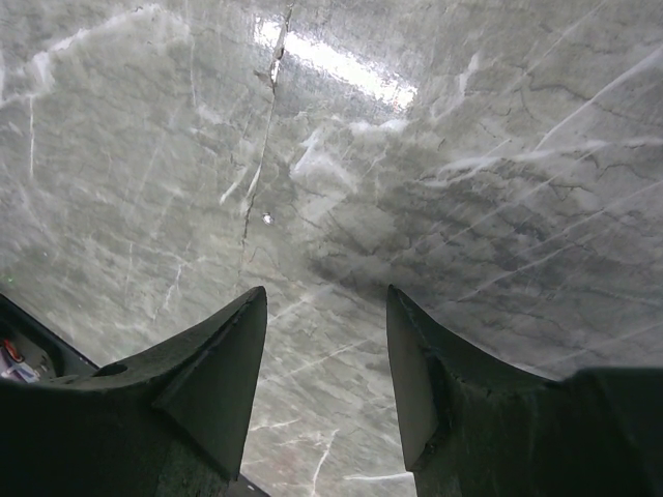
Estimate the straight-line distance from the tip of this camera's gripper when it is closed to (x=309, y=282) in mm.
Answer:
19

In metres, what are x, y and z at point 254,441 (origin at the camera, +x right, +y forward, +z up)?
(-0.058, 0.276, -0.133)

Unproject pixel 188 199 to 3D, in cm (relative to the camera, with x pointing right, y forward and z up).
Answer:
(-6.6, 17.5, 2.0)

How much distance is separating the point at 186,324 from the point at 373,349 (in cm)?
12.0

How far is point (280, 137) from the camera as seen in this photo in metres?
0.136

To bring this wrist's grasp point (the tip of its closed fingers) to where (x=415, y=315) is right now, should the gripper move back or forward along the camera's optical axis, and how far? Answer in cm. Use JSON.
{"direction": "back", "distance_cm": 3.8}

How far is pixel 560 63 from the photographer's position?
9.1 cm

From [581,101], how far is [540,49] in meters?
0.015

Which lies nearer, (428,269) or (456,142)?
(456,142)

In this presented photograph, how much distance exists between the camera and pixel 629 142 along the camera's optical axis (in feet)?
0.304

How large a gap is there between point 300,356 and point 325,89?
5.01 inches

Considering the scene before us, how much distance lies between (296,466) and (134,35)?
0.836 feet

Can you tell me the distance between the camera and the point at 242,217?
0.542ft

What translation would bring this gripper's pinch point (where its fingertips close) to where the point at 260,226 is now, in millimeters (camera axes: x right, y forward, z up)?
(-26, 14, 27)

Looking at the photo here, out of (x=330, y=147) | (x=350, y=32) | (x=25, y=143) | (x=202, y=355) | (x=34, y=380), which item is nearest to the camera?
(x=202, y=355)

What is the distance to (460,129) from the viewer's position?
0.109 metres

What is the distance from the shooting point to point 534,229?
0.113 metres

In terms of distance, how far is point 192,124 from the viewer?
0.152 meters

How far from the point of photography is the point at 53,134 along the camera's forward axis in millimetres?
197

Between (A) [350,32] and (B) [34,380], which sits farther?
(B) [34,380]

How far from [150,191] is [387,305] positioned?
0.395ft

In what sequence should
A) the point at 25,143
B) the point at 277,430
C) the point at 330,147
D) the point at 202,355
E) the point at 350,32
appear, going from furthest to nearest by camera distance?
the point at 277,430, the point at 25,143, the point at 330,147, the point at 350,32, the point at 202,355

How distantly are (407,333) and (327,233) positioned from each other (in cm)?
5.8

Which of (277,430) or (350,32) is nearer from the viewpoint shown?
(350,32)

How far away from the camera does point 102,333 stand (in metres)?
0.303

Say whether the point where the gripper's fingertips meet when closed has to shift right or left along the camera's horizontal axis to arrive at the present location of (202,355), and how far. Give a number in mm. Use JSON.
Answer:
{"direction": "left", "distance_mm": 23}

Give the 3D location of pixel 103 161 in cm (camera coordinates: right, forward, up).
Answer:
(-11.1, 18.9, 4.0)
